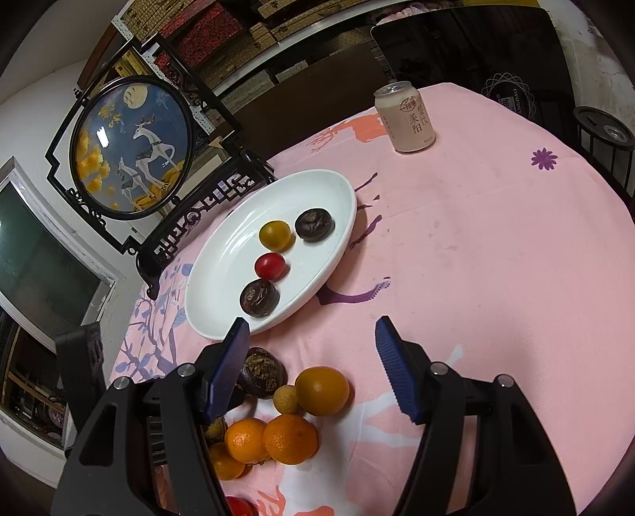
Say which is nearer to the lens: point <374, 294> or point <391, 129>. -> Point <374, 294>
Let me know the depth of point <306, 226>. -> 262 mm
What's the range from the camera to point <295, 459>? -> 119 mm
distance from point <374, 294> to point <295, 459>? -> 141 mm
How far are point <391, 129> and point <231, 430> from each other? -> 366 mm
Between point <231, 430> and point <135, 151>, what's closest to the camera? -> Point <231, 430>
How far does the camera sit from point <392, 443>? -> 116 mm
